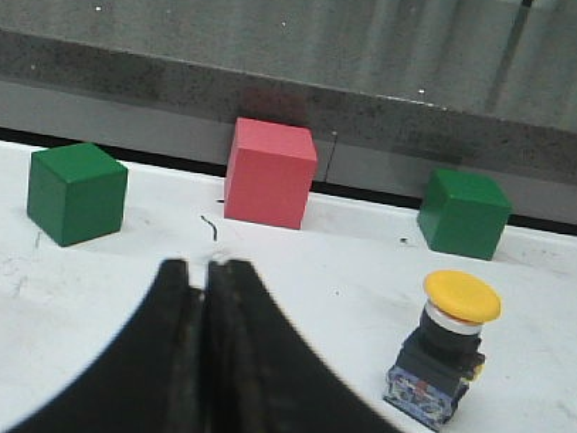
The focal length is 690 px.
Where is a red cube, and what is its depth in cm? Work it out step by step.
Location: (274, 155)
Endpoints: (262, 223), (279, 125)
Span in the image = √((279 − 262)² + (223 − 125)²) = 99 px
True span ≈ 7.8 cm
Distance = focal length × true span / span in the image = 690 × 7.8 / 99 = 54.4 cm
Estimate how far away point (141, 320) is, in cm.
9.7
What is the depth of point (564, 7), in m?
1.168
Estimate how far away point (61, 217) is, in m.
0.447
